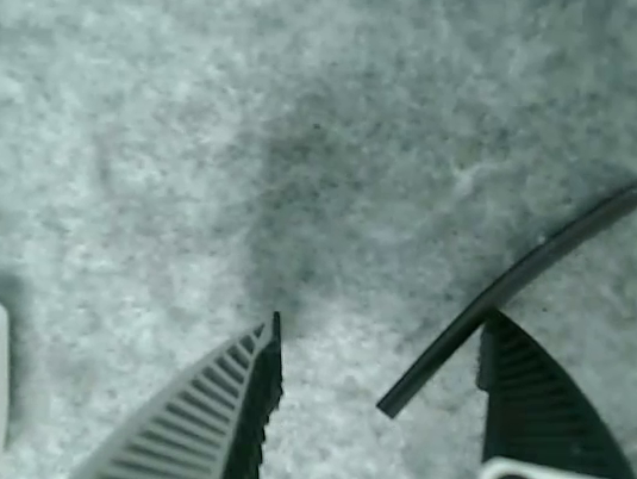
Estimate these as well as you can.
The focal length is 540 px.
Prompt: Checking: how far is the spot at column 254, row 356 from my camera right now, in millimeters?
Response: I'd say 102 millimeters.

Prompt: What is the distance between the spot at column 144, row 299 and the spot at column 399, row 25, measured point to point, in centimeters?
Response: The distance is about 7.7 centimeters.

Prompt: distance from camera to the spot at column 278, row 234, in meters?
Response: The spot at column 278, row 234 sits about 0.113 meters away.

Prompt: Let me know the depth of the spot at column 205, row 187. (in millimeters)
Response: Roughly 109 millimeters.

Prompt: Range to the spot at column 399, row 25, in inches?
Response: Estimated at 3.8 inches.

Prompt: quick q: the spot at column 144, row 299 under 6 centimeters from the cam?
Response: no

